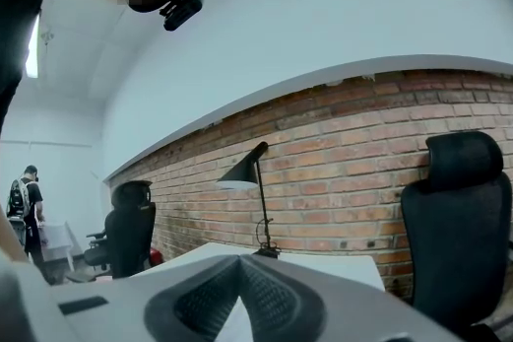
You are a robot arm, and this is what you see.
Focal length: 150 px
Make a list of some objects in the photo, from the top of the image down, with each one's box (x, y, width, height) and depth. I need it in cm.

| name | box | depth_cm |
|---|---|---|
| black desk lamp | [217, 142, 63, 116] | 48.7 |
| black office chair | [66, 180, 90, 103] | 66.1 |
| red object | [150, 247, 14, 20] | 119.4 |

